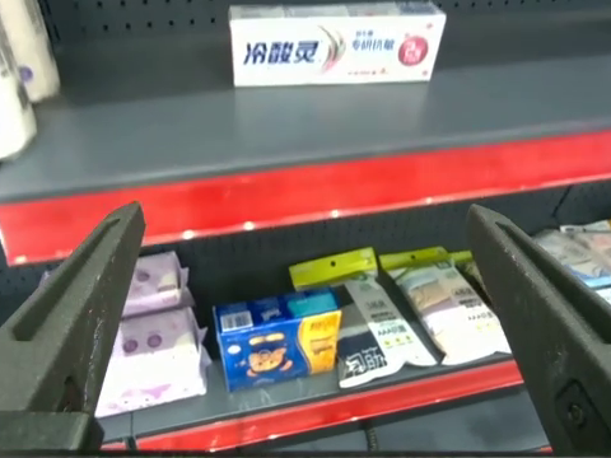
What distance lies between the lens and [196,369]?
552 mm

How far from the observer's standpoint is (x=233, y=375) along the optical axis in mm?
569

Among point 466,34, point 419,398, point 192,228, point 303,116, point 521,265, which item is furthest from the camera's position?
point 419,398

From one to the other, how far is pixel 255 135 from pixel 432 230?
0.572 m

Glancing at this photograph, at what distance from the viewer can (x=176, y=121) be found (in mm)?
343

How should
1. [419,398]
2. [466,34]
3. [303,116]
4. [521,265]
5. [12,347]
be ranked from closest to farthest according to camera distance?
[12,347] → [521,265] → [303,116] → [466,34] → [419,398]

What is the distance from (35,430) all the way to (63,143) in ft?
1.034

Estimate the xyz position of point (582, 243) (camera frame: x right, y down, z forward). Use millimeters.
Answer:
(521, 28, 814)

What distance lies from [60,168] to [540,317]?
0.310 meters

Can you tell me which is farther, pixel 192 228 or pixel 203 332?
pixel 203 332

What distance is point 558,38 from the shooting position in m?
0.527

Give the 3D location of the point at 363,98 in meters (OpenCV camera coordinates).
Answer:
(0.052, -0.119, 0.384)

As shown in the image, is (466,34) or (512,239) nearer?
(512,239)

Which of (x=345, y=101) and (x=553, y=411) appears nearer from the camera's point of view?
(x=553, y=411)

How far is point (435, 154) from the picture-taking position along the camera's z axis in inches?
12.73

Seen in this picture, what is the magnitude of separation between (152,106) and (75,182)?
121 mm

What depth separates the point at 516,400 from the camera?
1044mm

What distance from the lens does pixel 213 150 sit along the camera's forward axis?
12.09 inches

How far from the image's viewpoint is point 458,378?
65.4 cm

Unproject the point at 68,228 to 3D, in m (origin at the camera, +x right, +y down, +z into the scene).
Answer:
(-0.166, 0.000, 0.276)

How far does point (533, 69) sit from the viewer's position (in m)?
0.447

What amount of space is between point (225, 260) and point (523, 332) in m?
0.672

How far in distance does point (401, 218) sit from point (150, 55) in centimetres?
50.8
